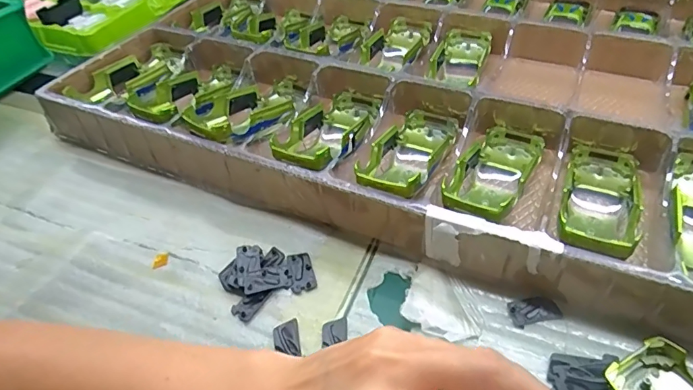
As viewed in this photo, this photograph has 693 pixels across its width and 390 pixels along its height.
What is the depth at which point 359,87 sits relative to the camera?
46.8 cm

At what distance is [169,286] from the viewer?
35.5 cm

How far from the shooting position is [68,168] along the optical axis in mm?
463

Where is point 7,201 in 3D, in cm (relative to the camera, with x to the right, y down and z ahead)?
(-30.2, 0.5, 44.1)

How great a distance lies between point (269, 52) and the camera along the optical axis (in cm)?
48.2

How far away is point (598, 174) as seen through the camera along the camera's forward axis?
36.7 cm

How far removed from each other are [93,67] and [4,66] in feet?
0.434

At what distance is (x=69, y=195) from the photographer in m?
0.436

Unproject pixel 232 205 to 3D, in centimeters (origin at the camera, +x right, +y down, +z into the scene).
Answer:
(-9.8, 0.9, 40.7)

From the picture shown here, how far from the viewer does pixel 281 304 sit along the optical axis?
1.093 feet

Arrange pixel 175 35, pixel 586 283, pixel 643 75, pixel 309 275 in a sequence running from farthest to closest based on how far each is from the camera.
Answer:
pixel 175 35 → pixel 643 75 → pixel 309 275 → pixel 586 283

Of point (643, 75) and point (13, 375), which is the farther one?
point (643, 75)

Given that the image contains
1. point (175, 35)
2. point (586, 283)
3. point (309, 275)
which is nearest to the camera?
point (586, 283)

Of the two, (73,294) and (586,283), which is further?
(73,294)

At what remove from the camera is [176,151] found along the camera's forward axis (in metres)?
0.412

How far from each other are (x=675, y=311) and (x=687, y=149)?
14.8 centimetres

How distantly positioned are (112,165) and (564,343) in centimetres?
42.4

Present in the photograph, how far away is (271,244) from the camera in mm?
368

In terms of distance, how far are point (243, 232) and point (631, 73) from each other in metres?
0.433

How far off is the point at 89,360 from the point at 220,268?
0.393 ft

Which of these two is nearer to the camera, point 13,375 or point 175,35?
point 13,375

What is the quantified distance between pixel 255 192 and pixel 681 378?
12.81 inches

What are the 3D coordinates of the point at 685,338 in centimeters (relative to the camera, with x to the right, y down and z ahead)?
(21.1, 8.9, 26.3)
